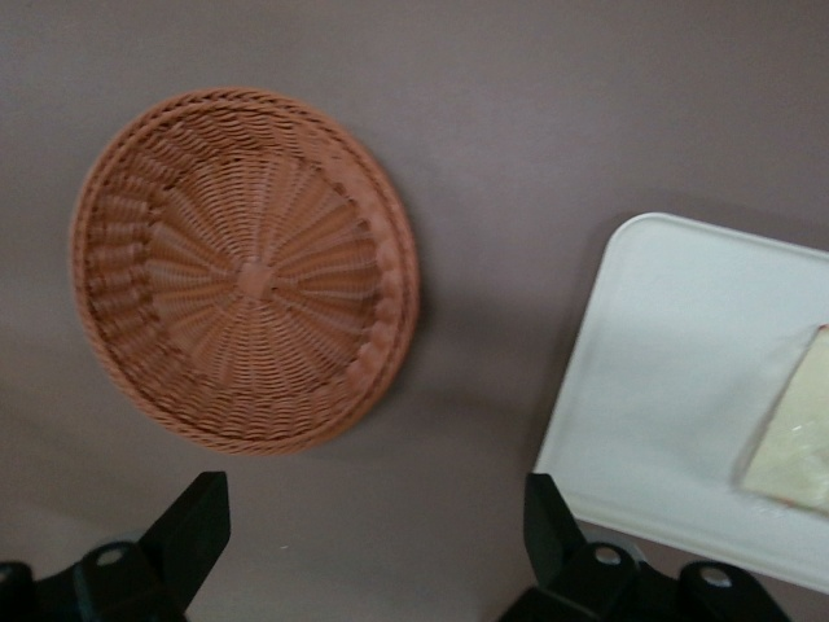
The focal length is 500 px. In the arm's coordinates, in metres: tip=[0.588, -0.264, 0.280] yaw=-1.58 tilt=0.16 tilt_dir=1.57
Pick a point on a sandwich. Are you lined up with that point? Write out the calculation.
Sandwich: at (793, 438)
Where the gripper would land: (453, 325)
Offset right in the picture ≈ 0.277 m
Offset up in the picture ≈ -0.087 m
Picture right, in the arm's axes = (cos(yaw), sin(yaw)) = (cos(-1.58), sin(-1.58)) = (-0.009, -1.000)
Picture up, in the arm's axes = (-sin(yaw), cos(yaw)) = (1.000, -0.009)
Move = offset right · picture right + offset up · picture up = 0.277 · (-0.009, -1.000) + (-0.087) · (1.000, -0.009) = (-0.089, -0.276) m
New position = tip + move = (0.588, -0.264) + (-0.089, -0.276) = (0.499, -0.540) m
Distance to move = √((-0.089)² + (-0.276)²) = 0.290 m
Lined up (within 0.02 m)? 0.290 ≥ 0.02, so no
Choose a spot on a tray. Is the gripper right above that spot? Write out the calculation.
Tray: at (661, 389)
Where the gripper would land: (453, 325)
Offset right in the picture ≈ 0.172 m
Offset up in the picture ≈ -0.049 m
Picture right, in the arm's axes = (cos(yaw), sin(yaw)) = (cos(-1.58), sin(-1.58)) = (-0.009, -1.000)
Picture up, in the arm's axes = (-sin(yaw), cos(yaw)) = (1.000, -0.009)
Move = offset right · picture right + offset up · picture up = 0.172 · (-0.009, -1.000) + (-0.049) · (1.000, -0.009) = (-0.051, -0.172) m
New position = tip + move = (0.588, -0.264) + (-0.051, -0.172) = (0.537, -0.436) m
Distance to move = √((-0.051)² + (-0.172)²) = 0.179 m
Lined up (within 0.02 m)? 0.179 ≥ 0.02, so no
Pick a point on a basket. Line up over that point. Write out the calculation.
Basket: at (248, 271)
Where the gripper would land: (453, 325)
Offset right in the picture ≈ -0.177 m
Offset up in the picture ≈ 0.047 m
Picture right, in the arm's axes = (cos(yaw), sin(yaw)) = (cos(-1.58), sin(-1.58)) = (-0.009, -1.000)
Picture up, in the arm's axes = (-sin(yaw), cos(yaw)) = (1.000, -0.009)
Move = offset right · picture right + offset up · picture up = -0.177 · (-0.009, -1.000) + 0.047 · (1.000, -0.009) = (0.049, 0.177) m
New position = tip + move = (0.588, -0.264) + (0.049, 0.177) = (0.637, -0.087) m
Distance to move = √(0.049² + 0.177²) = 0.184 m
Already lined up (within 0.02 m)? 0.184 ≥ 0.02, so no
